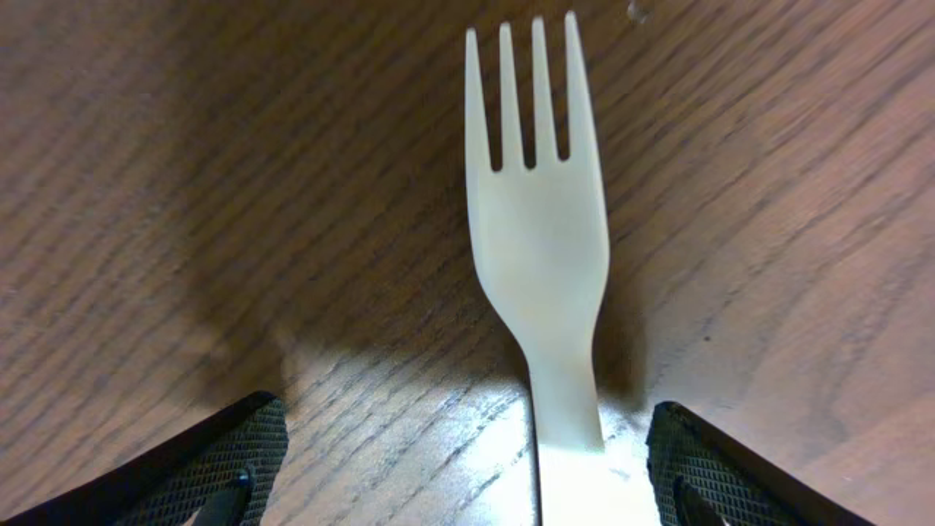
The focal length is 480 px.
What forward distance along the approach axis separates the fingertips from the fork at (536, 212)? 0.014m
You're looking through the wrist camera. How would you move to aim straight at the fork? right by 0.014m, up by 0.042m
